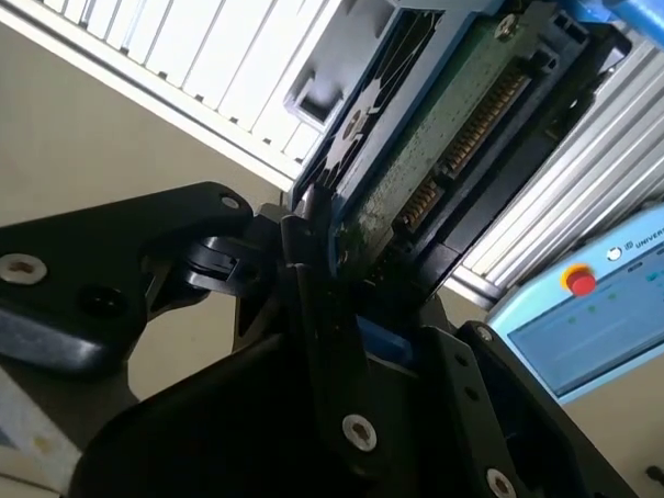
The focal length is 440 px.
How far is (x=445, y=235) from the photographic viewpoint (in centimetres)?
10.7

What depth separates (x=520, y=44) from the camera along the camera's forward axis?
9.2 cm

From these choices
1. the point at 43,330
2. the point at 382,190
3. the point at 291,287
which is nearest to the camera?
the point at 43,330

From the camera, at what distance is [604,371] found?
1.929 feet

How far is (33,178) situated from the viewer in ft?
4.46

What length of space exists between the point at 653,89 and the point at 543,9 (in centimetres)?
45.7

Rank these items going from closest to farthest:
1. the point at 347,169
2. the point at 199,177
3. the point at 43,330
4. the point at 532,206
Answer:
the point at 43,330
the point at 347,169
the point at 532,206
the point at 199,177

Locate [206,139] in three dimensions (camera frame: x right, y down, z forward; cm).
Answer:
(-13.5, -11.7, 46.5)

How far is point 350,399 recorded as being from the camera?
2.86 inches

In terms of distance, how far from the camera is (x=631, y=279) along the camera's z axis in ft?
1.72

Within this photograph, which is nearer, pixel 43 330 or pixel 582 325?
pixel 43 330

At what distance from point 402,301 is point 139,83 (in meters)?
0.43

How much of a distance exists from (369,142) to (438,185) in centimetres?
4.0

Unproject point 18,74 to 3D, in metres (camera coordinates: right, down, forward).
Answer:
(-0.868, -0.484, 1.179)

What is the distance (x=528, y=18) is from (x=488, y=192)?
0.125 feet

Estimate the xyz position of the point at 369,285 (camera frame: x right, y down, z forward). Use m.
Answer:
(0.010, 0.010, 0.114)

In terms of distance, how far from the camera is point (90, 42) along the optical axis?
16.32 inches

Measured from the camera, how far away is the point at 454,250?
0.11 meters

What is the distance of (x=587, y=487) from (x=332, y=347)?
0.05m

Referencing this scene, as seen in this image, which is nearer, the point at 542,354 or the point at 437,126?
the point at 437,126

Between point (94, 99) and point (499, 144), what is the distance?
138.1cm

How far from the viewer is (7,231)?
0.235 feet

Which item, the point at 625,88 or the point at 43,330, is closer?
the point at 43,330
